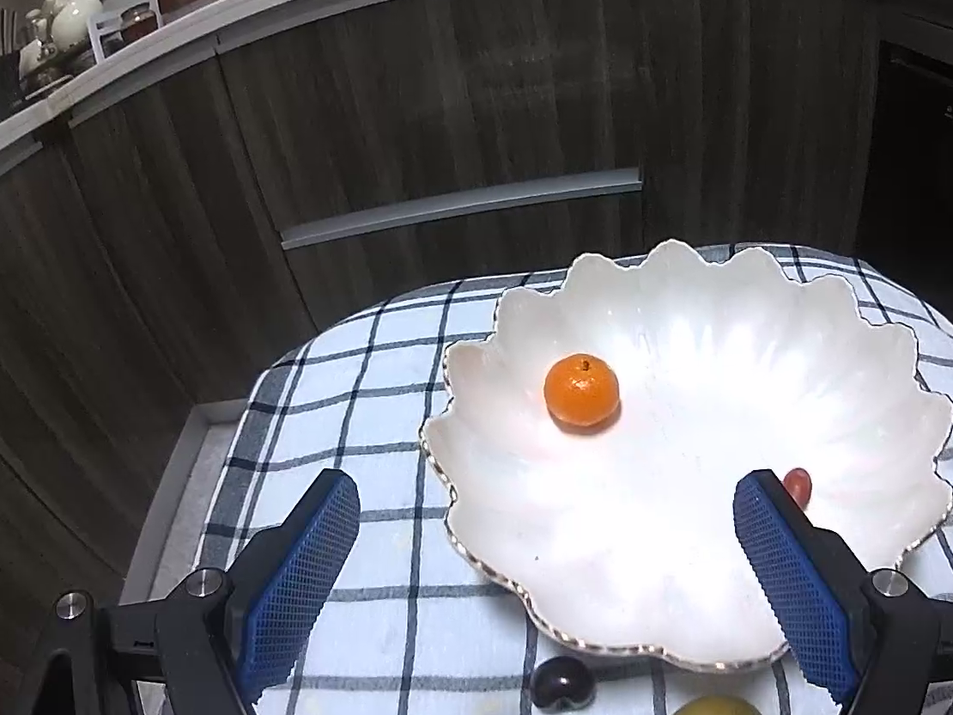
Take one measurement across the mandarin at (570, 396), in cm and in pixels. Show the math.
Real span ≈ 4.5 cm
Edges: (544, 402), (618, 386)
Span in pixels = √((618 - 544)² + (402 - 386)²) = 76 px
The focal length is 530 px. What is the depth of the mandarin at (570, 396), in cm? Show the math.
Distance from the camera = focal length · real span / span in pixels = 530 · 4.5 / 76 = 31.4 cm
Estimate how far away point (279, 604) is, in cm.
7.1
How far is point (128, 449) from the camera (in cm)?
73.0
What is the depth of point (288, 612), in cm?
7.3
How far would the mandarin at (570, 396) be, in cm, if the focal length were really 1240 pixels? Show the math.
Distance from the camera = focal length · real span / span in pixels = 1240 · 4.5 / 76 = 73.4 cm
